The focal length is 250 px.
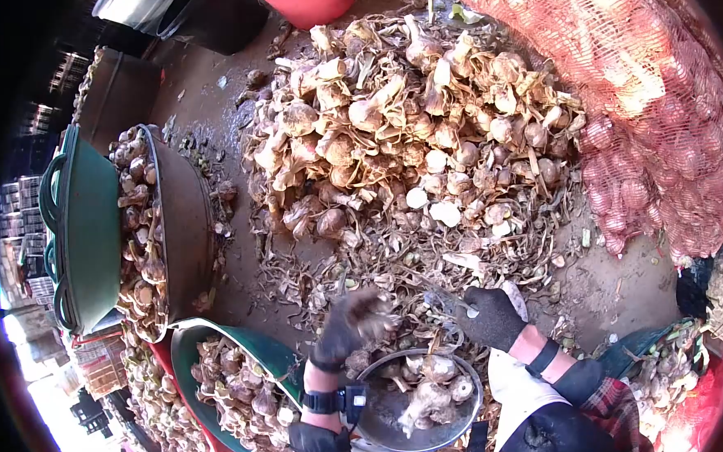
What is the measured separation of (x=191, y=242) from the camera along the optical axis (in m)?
0.523

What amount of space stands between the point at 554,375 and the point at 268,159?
1.850 ft

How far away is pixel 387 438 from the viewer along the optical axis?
42.3cm

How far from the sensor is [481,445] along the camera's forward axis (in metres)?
0.240

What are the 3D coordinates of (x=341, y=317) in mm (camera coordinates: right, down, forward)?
(-28, 125, 328)

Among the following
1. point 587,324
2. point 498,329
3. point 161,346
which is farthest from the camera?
point 161,346

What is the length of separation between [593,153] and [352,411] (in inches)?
25.10

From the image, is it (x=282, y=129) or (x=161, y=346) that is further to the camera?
(x=161, y=346)

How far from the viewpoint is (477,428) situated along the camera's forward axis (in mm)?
284

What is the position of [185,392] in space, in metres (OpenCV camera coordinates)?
(-0.576, 0.513, 0.517)

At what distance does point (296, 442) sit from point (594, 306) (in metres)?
0.643

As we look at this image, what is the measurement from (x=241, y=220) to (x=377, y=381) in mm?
514

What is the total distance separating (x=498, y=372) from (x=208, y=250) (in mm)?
748

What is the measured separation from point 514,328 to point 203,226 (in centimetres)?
71.9

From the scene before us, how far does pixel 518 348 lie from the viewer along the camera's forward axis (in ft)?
0.858

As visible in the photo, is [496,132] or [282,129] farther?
[282,129]

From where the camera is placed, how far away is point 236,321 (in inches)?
25.76

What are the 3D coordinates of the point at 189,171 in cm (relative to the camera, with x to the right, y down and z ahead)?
(-48.8, -15.7, 57.6)

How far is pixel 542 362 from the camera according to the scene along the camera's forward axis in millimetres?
229

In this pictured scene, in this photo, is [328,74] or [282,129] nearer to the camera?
[328,74]

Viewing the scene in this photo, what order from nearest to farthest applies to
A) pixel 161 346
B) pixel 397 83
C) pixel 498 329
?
pixel 498 329 → pixel 397 83 → pixel 161 346

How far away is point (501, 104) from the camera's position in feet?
1.152

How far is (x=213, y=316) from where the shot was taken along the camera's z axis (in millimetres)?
695
